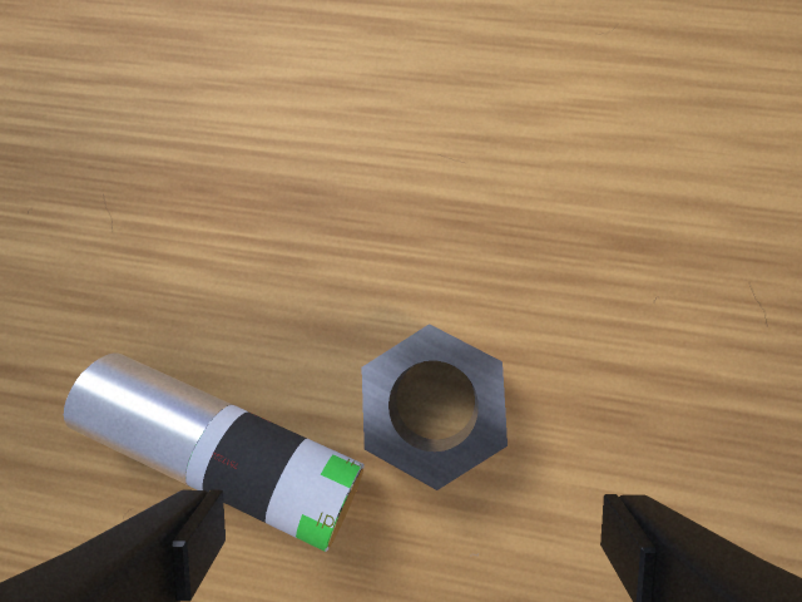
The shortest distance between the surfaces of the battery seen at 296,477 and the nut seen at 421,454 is 0.5 centimetres.
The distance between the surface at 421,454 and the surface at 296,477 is 2.8 centimetres.
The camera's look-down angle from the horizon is 82 degrees.
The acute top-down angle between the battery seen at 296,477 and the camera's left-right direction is 23 degrees.
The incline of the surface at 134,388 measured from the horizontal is 42 degrees.
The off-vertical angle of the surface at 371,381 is 90 degrees.
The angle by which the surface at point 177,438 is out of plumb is 82 degrees.
